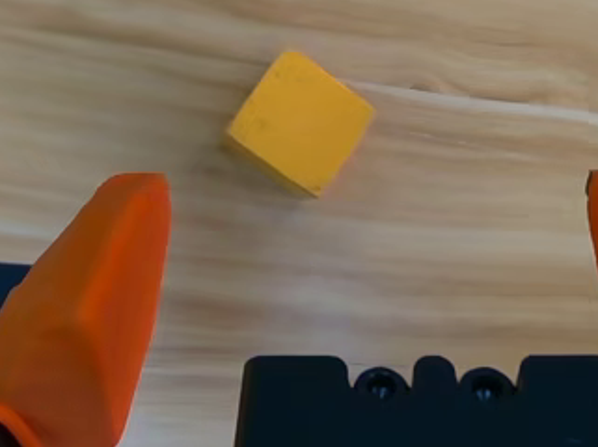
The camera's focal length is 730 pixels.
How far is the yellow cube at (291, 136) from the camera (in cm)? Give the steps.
Real span ≈ 4.1 cm
Edges: (266, 172), (333, 78)
Span in the image = √((333 − 266)² + (172 − 78)²) = 115 px
Depth = focal length × real span / span in the image = 730 × 4.1 / 115 = 26.0 cm
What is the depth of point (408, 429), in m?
0.074
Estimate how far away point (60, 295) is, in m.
0.101
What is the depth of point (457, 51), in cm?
31.0
